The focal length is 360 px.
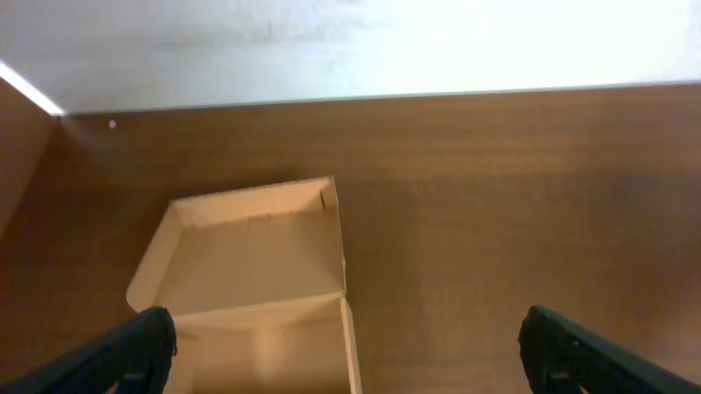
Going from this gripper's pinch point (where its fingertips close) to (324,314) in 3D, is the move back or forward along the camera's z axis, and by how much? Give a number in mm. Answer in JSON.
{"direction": "forward", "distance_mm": 297}

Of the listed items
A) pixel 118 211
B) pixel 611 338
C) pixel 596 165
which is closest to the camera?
pixel 611 338

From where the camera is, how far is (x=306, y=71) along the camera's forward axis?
52.6cm

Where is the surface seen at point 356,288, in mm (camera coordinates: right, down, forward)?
(6, 110, 435)

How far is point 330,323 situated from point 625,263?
36.0 cm

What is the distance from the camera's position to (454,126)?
529 millimetres

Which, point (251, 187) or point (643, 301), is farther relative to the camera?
point (251, 187)

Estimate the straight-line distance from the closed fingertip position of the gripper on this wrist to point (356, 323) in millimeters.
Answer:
342

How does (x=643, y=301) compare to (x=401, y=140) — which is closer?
(x=643, y=301)

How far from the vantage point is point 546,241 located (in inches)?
17.33

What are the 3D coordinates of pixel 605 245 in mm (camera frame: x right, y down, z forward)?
(310, 58, 431)

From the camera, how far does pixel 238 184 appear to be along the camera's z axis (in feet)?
1.70

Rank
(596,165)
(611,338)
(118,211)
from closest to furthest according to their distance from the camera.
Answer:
(611,338), (596,165), (118,211)

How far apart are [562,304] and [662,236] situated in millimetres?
158

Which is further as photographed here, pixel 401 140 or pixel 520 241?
pixel 401 140

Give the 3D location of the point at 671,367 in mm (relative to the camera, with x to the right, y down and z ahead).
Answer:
(335, 177, 369)

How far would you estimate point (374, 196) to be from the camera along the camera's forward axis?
0.49m

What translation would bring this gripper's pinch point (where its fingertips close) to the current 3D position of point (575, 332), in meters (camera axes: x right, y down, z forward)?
(0.049, -0.005, -0.020)

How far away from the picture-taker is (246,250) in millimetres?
400

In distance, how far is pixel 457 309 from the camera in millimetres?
414

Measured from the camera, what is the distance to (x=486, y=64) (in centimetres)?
50.9

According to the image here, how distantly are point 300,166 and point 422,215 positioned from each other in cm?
18.8

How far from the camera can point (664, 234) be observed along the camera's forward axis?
43.1 centimetres

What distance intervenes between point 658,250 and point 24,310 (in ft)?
2.64

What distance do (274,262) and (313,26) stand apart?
0.990 feet

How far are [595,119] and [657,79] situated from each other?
0.420 feet

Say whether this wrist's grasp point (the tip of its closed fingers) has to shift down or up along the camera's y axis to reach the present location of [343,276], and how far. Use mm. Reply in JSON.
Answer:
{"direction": "down", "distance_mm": 44}
